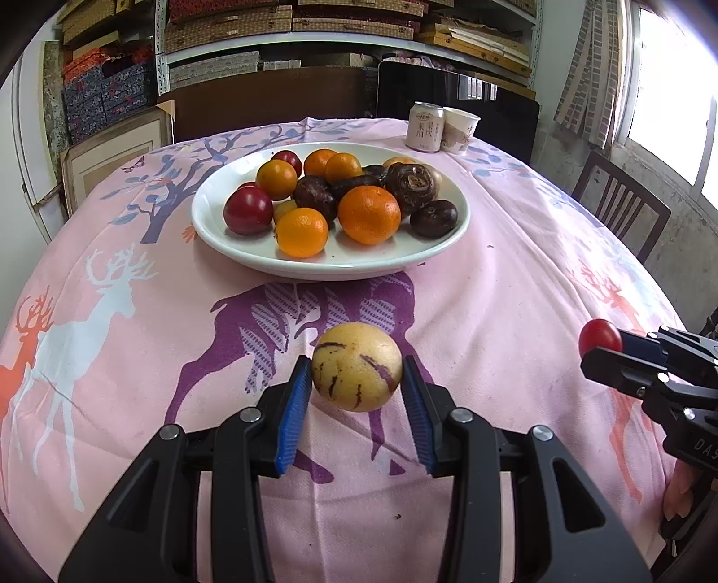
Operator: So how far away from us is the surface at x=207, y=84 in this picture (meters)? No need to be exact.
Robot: Looks like 0.74m.
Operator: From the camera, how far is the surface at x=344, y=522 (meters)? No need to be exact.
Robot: The depth is 0.09m.
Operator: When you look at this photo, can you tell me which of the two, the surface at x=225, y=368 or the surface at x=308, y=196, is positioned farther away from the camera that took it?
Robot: The farther one is the surface at x=308, y=196.
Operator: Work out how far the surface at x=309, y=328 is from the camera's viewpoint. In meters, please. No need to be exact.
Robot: I'd estimate 0.16m.
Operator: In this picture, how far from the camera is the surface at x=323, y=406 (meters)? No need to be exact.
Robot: Looks like 0.13m.
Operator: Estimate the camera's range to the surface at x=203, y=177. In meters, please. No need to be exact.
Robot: Roughly 0.32m.
